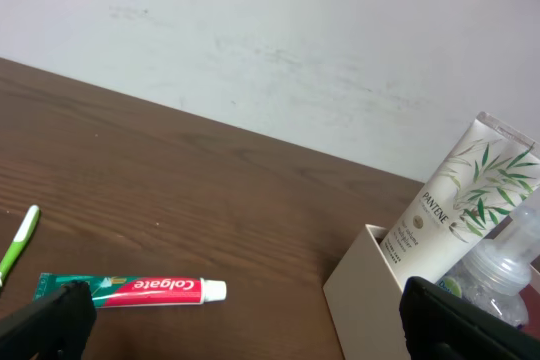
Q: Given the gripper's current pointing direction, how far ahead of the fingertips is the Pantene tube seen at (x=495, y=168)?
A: 4.7 in in the pointing direction.
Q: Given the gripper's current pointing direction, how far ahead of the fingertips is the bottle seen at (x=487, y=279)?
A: 4.4 in in the pointing direction.
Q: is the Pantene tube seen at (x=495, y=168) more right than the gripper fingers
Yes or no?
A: Yes.
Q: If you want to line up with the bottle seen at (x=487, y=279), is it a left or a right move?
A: Looks like right.
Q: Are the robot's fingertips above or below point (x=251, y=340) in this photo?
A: The robot's fingertips appear above point (x=251, y=340) in the photo.
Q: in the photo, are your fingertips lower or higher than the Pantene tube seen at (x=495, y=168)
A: In the photo, the fingertips appear lower than the Pantene tube seen at (x=495, y=168).
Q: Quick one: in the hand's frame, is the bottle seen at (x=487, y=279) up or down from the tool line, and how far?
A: Shift 3.8 in down.
